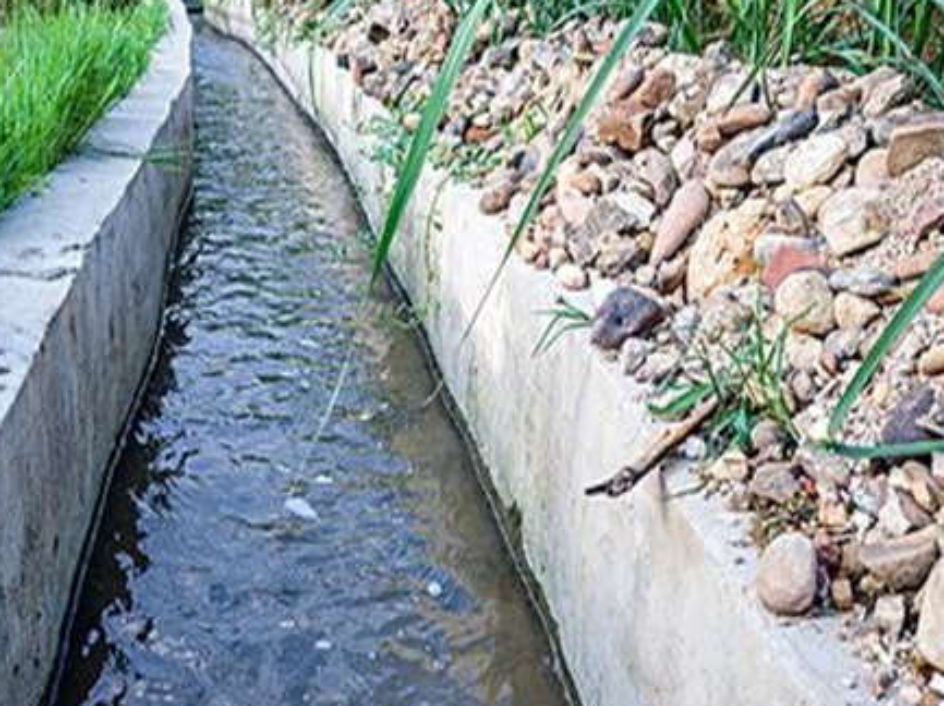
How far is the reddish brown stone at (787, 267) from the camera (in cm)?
191.7
